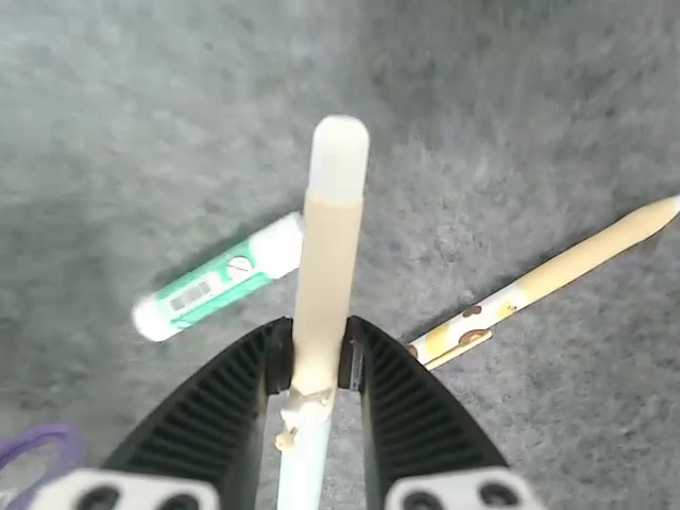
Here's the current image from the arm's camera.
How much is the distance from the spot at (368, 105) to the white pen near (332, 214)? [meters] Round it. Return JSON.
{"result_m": 0.09}

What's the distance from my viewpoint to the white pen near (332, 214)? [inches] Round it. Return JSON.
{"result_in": 4}

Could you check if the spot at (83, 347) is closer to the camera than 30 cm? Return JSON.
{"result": true}

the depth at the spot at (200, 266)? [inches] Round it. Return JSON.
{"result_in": 9}

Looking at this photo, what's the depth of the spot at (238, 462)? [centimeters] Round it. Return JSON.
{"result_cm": 9}

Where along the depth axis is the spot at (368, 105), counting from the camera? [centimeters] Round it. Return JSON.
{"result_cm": 18}

